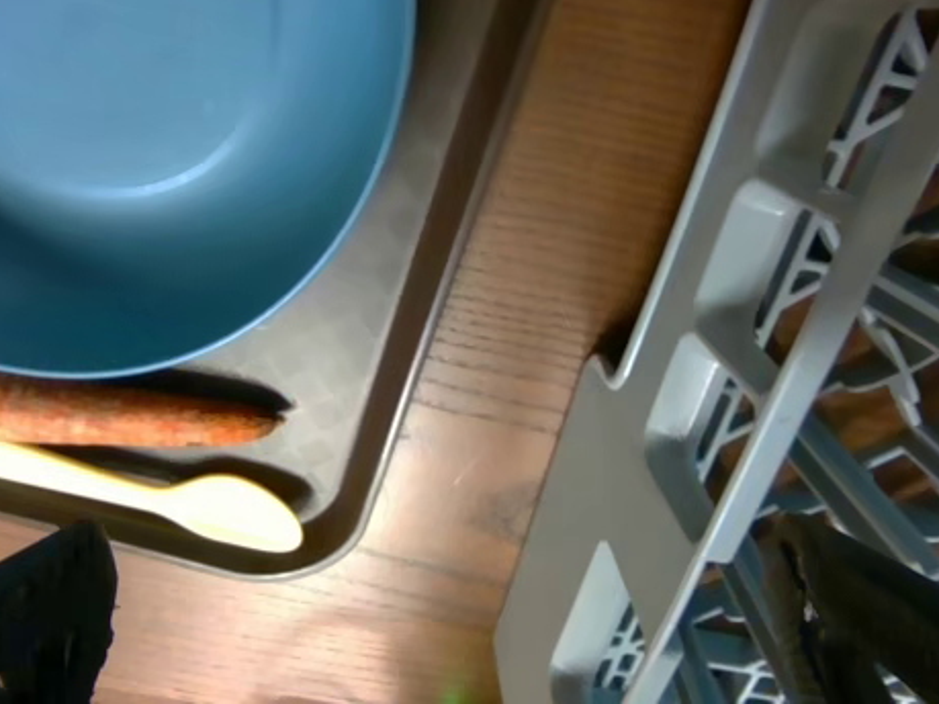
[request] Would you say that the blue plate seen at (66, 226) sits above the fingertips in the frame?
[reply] Yes.
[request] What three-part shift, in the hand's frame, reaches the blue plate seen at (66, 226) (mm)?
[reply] Left by 120 mm; up by 12 mm; forward by 141 mm.
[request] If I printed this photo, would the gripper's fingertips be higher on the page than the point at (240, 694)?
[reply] Yes.
